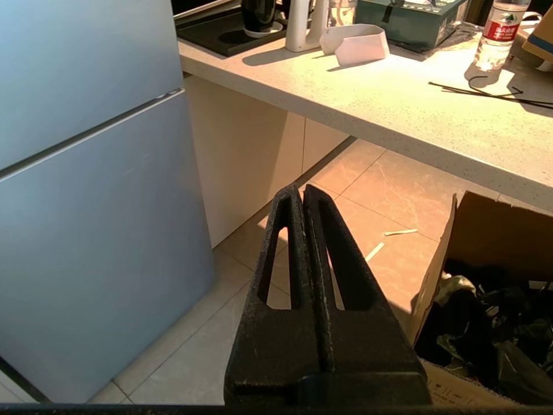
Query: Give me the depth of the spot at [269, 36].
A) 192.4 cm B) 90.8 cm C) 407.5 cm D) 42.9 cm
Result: B
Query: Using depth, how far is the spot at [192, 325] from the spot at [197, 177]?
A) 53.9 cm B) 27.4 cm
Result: A
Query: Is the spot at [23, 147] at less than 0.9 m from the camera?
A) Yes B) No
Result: A
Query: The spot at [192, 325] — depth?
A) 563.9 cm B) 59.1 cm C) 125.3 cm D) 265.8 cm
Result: C
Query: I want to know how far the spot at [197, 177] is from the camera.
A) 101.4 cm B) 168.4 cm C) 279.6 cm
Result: A
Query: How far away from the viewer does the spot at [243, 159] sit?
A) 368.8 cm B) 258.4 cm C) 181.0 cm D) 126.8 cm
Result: D
